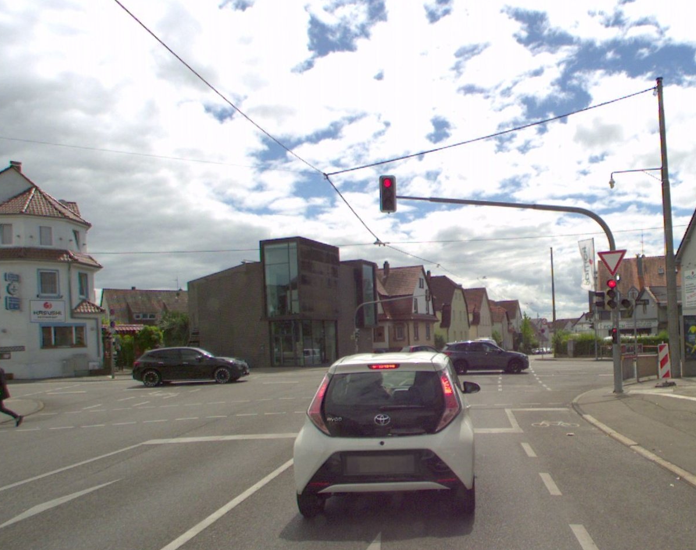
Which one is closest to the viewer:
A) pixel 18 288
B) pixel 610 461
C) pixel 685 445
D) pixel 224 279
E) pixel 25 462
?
pixel 610 461

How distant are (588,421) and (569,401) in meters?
3.72

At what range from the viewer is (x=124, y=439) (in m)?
11.3

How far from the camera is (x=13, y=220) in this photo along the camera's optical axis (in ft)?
132

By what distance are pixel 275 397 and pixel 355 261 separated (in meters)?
35.5

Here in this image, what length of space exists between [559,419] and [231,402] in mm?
10775

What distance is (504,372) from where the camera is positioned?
26.0 m

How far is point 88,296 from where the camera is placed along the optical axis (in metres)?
42.7

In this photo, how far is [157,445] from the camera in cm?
1007

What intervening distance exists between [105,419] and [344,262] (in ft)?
128

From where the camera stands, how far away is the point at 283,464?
750 centimetres

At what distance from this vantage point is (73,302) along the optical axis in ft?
134

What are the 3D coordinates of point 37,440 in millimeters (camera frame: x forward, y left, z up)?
(12461, 6011, -3345)

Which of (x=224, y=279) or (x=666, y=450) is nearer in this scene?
(x=666, y=450)

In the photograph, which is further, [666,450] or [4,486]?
[4,486]

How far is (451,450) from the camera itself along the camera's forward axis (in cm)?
465

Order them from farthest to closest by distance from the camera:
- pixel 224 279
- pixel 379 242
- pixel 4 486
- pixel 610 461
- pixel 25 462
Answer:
pixel 224 279, pixel 379 242, pixel 25 462, pixel 4 486, pixel 610 461

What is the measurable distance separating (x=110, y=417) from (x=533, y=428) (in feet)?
39.1

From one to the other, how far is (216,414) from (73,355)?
2879 centimetres

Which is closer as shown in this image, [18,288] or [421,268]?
[18,288]

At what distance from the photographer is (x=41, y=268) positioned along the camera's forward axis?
4014 centimetres

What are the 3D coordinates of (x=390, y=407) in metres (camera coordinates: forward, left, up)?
(4.89, -0.40, -1.15)

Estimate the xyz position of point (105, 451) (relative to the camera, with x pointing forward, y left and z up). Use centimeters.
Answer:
(1007, 389, -294)
